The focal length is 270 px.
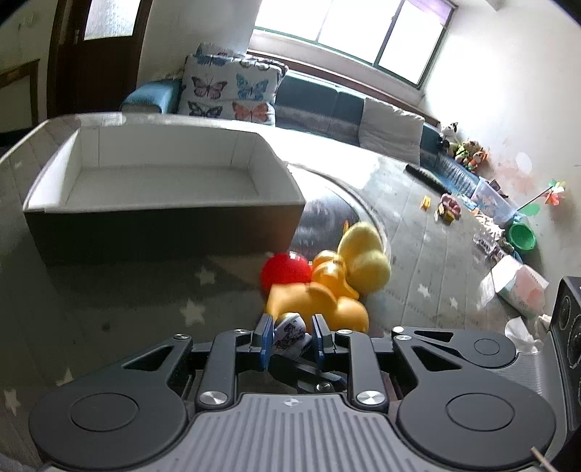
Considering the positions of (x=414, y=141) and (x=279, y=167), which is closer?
(x=279, y=167)

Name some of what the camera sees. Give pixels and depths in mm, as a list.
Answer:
- glossy worktop (109,298): 199 mm
- rectangular cardboard box (163,189): 318 mm

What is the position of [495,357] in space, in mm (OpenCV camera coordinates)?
(133, 66, 131)

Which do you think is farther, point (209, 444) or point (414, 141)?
point (414, 141)

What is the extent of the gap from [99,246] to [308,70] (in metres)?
2.31

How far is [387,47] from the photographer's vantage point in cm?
217.6

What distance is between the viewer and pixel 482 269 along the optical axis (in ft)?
1.49

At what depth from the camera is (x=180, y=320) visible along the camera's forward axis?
0.694 feet

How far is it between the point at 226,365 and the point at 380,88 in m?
3.11

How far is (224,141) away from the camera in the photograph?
1.206 ft

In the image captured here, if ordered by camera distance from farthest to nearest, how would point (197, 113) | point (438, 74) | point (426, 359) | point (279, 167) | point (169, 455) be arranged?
point (438, 74) > point (197, 113) > point (279, 167) > point (426, 359) > point (169, 455)

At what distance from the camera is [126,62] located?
136.0 centimetres

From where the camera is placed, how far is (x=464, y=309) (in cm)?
34.3

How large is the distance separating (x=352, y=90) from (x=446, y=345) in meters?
2.32

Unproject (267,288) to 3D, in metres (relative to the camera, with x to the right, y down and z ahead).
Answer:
(-0.024, 0.032, 0.260)

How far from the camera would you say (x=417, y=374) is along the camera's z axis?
0.07 meters

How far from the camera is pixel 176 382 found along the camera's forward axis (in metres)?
0.07

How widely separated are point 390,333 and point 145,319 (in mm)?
243
